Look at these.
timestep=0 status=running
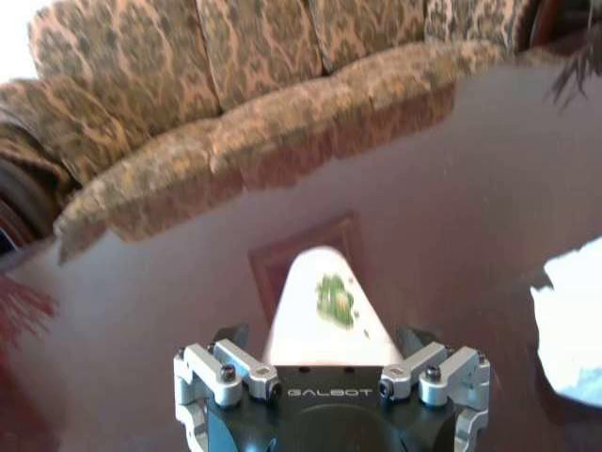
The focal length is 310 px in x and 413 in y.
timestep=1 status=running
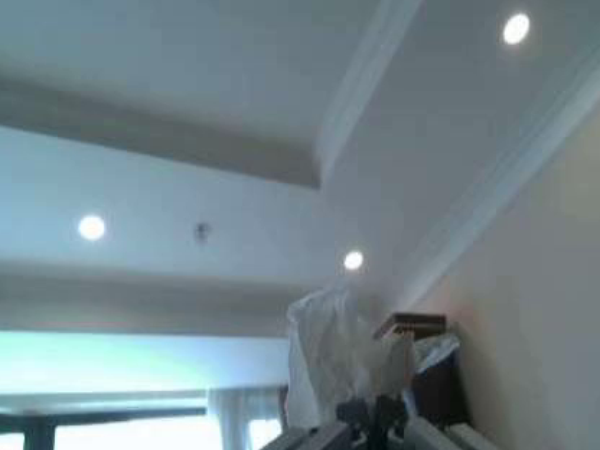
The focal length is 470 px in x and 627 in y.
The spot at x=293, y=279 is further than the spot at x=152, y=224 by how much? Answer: 0.630m
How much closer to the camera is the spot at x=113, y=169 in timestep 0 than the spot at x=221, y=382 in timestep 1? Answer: 2.538m
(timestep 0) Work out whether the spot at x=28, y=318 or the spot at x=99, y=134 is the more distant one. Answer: the spot at x=99, y=134
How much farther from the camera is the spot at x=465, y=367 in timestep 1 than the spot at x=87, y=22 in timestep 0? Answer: 1.485m
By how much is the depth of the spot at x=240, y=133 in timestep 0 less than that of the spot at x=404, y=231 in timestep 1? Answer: 2.041m
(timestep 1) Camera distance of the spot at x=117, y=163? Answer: 2.232m
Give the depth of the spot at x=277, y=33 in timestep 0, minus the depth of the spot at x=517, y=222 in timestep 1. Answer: -1.110m
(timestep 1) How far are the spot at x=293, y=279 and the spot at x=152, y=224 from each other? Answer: 1.011m
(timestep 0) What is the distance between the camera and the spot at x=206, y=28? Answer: 1.395m
